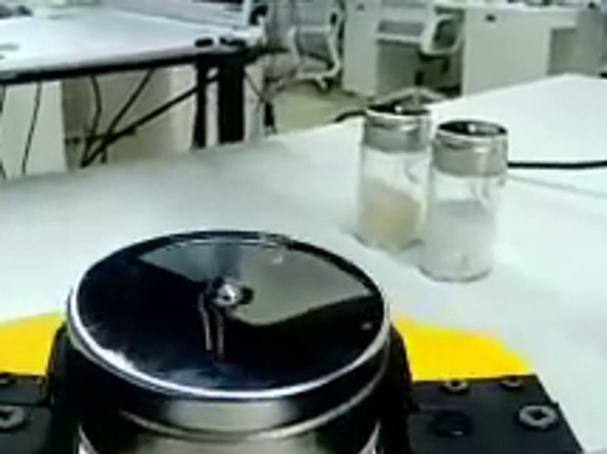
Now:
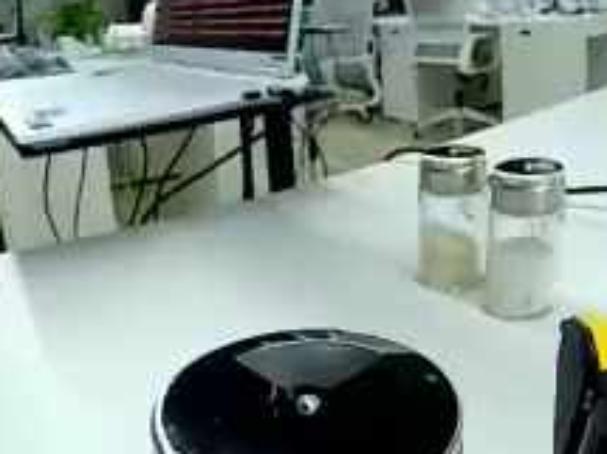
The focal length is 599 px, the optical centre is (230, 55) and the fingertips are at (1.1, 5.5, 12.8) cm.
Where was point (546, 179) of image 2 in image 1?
[489, 141]
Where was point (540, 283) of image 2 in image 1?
[479, 247]
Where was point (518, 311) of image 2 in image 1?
[454, 273]
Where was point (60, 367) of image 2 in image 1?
out of view
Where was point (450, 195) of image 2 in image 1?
[392, 152]
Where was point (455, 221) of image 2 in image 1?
[396, 179]
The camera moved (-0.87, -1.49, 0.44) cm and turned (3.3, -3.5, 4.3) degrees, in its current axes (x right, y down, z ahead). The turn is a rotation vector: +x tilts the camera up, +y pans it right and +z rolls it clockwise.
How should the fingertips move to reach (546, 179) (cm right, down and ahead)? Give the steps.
Same point in image 1: (489, 141)
Lens distortion: too large to triangulate
Estimated depth: about 28.8 cm
Right of the camera: about 17.2 cm
Down from the camera: about 6.7 cm
From the fingertips = (right, down, depth) - fingertips = (17.2, 6.7, 28.8) - (1.1, 5.5, 12.8) = (16.1, 1.2, 16.0) cm
If I closed now, would that point be between the fingertips? no
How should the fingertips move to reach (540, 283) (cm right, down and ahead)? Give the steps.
Same point in image 1: (479, 247)
Lens distortion: too large to triangulate
Estimated depth: about 29.0 cm
Right of the camera: about 17.7 cm
Down from the camera: about 13.0 cm
From the fingertips = (right, down, depth) - fingertips = (17.7, 13.0, 29.0) - (1.1, 5.5, 12.8) = (16.6, 7.5, 16.2) cm
If I closed now, would that point be between the fingertips? no
